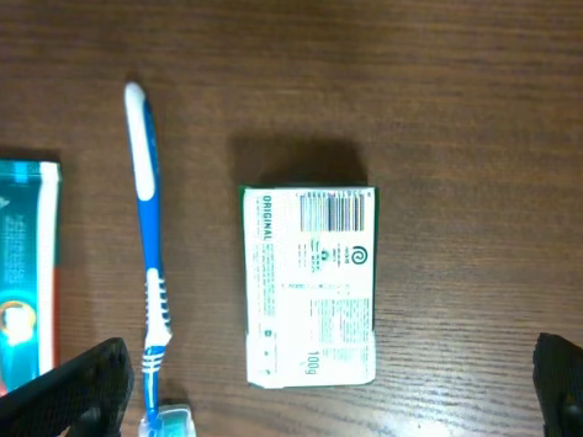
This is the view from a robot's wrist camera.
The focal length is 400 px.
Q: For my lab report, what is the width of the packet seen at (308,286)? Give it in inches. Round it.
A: 2 inches.
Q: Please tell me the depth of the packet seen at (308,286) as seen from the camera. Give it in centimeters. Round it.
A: 16 centimeters.
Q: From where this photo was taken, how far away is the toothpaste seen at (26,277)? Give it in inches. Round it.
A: 7 inches.
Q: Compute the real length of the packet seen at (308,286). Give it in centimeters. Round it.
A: 8 centimeters.
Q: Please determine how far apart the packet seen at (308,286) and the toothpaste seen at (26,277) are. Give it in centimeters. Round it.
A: 13 centimeters.
